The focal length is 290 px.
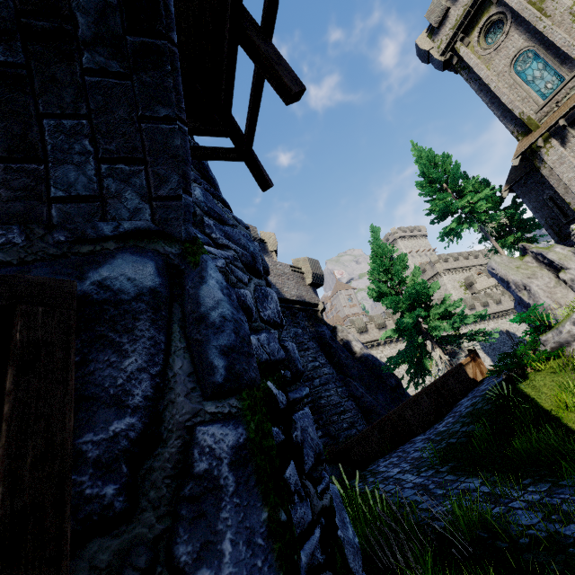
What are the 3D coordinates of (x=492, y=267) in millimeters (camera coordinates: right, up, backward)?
(14326, 1411, -20062)

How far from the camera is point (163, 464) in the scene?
2.62ft

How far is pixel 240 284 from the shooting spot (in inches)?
93.4

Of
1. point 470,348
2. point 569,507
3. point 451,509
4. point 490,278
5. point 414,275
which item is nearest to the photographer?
point 569,507

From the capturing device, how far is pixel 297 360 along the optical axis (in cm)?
282

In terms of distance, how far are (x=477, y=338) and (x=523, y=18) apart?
21.0 m

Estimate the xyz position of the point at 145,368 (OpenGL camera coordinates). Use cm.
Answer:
(-45, -25, -90)

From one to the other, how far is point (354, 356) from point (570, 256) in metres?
13.5

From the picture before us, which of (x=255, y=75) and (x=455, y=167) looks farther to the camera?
(x=455, y=167)

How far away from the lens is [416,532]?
169 inches

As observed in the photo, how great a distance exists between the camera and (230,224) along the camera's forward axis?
3.10 meters

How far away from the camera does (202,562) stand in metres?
0.73

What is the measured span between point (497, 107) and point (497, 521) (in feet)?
85.5

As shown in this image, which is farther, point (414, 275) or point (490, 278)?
point (490, 278)

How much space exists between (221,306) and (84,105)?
0.96m

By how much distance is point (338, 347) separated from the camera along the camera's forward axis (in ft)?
54.9

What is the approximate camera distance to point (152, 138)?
122 cm

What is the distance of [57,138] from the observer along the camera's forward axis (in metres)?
1.10

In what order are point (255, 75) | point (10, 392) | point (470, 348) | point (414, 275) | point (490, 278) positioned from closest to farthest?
point (10, 392) → point (255, 75) → point (470, 348) → point (414, 275) → point (490, 278)

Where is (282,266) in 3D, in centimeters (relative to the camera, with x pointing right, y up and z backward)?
(-29, 126, -1714)

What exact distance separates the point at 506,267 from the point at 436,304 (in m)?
6.07

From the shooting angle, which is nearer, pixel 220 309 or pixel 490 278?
pixel 220 309

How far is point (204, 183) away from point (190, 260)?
8.47ft
